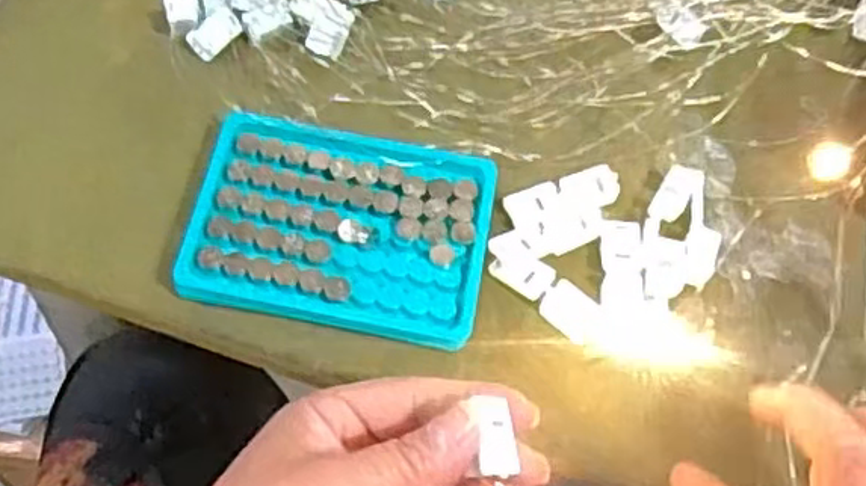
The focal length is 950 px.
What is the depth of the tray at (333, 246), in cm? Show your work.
Edge pixels: (191, 204), (484, 263)
True size ≈ 13.9 cm
Size in pixels = √((484 − 191)² + (263 − 204)²) = 299 px
Depth = focal length × true size / size in pixels = 950 × 13.9 / 299 = 44.2 cm
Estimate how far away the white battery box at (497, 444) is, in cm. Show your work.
Edge pixels: (488, 395), (502, 482)
True size ≈ 3.1 cm
Size in pixels = √((502 − 488)² + (482 − 395)²) = 88 px
Depth = focal length × true size / size in pixels = 950 × 3.1 / 88 = 33.5 cm
